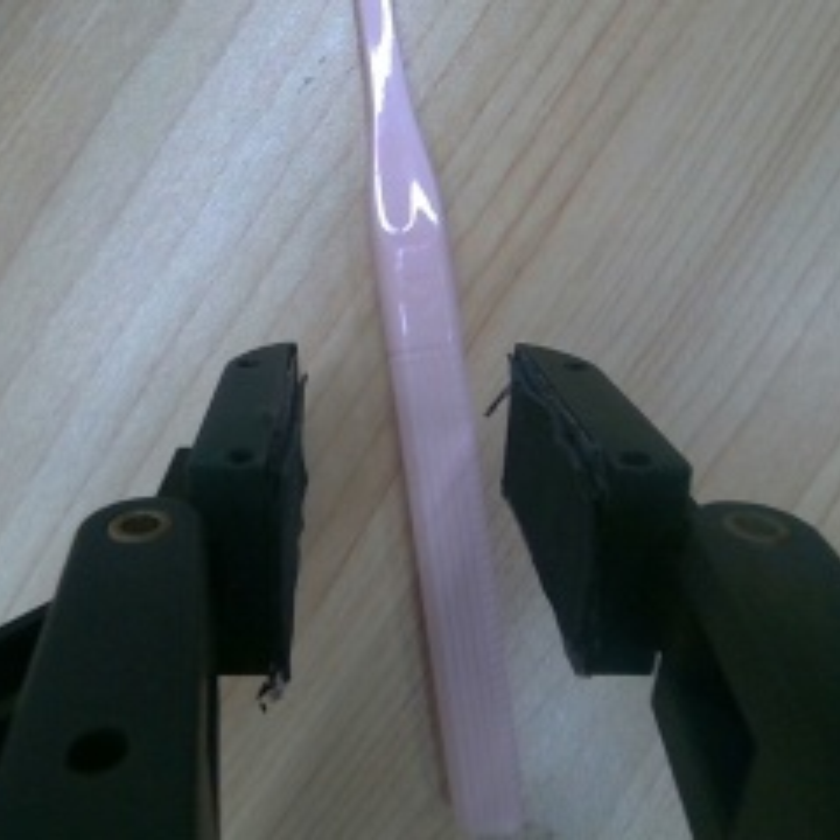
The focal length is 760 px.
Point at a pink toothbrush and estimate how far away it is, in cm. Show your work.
Location: (432, 404)
Opposite edges: (400, 423), (472, 413)
Span in pixels = sqrt((472 - 400)**2 + (423 - 413)**2) = 73 px
Physical span ~ 1.3 cm
Distance from the camera = focal length * physical span / span in pixels = 760 * 1.3 / 73 = 13.5 cm
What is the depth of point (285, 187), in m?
0.130
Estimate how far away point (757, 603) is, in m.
0.065
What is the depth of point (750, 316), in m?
0.136
